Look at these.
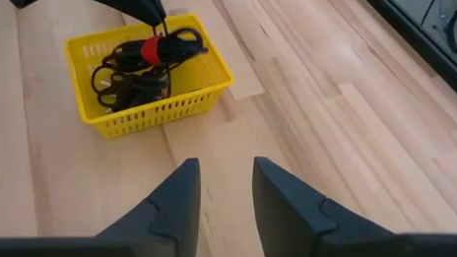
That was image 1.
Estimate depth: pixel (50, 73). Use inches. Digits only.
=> 14.2
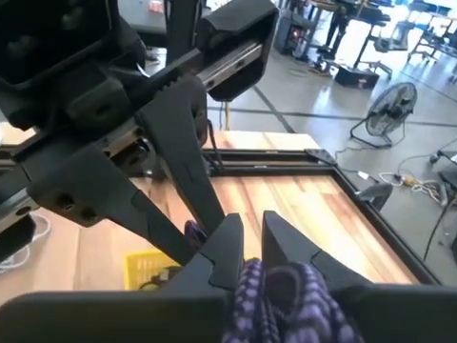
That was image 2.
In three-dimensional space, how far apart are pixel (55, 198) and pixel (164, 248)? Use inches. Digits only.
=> 1.7
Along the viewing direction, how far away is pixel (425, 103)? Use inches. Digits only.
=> 169.1
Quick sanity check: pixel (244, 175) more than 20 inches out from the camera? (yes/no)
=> yes
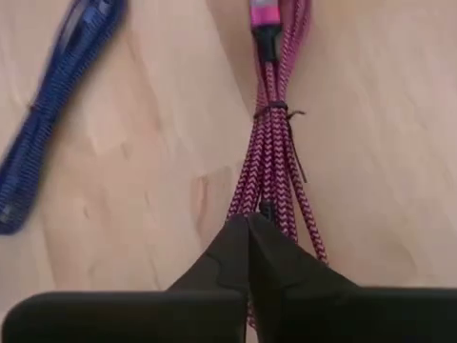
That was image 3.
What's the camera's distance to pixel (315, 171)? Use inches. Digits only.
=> 6.0
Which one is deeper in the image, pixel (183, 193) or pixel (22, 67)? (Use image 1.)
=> pixel (22, 67)
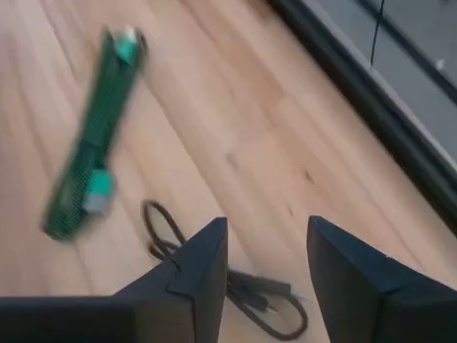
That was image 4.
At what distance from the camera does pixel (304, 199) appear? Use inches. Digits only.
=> 8.7
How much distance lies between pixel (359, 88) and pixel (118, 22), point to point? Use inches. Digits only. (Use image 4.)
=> 8.2
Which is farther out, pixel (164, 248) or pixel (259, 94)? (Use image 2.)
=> pixel (259, 94)
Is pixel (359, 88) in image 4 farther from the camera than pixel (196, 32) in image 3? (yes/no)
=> yes
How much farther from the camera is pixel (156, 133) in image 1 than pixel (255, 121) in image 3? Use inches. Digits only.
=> 7.8
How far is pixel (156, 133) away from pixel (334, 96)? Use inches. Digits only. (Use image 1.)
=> 8.9
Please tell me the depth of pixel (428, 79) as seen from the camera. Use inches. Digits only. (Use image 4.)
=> 51.8
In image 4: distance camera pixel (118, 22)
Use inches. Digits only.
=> 10.9
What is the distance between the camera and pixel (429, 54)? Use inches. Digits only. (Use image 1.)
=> 18.6
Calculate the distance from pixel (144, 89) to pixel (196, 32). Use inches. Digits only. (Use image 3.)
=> 1.7
